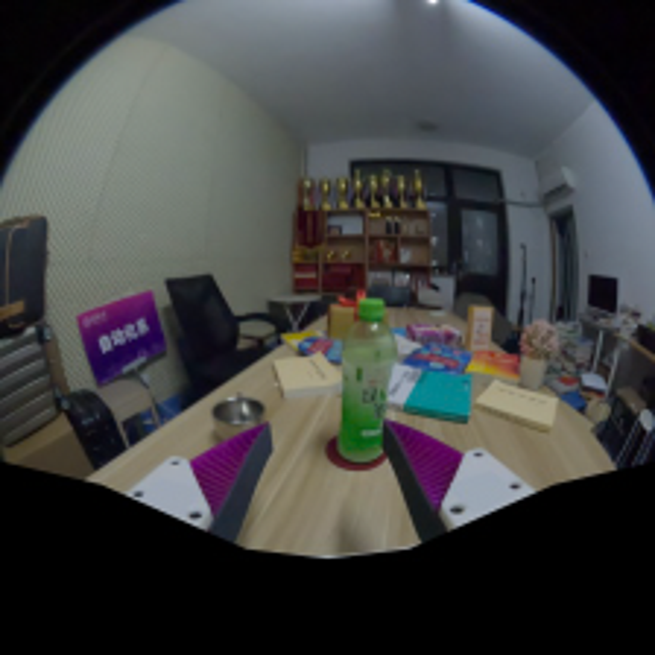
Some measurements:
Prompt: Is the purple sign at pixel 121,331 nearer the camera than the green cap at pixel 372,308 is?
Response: no

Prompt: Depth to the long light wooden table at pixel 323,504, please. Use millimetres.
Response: 240 millimetres

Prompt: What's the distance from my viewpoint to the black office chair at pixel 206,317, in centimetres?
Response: 145.4 centimetres

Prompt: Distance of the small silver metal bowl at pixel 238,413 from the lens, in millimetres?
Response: 351 millimetres

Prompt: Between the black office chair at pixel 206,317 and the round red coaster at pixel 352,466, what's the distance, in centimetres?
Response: 141.7 centimetres

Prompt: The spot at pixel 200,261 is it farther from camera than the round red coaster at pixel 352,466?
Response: yes

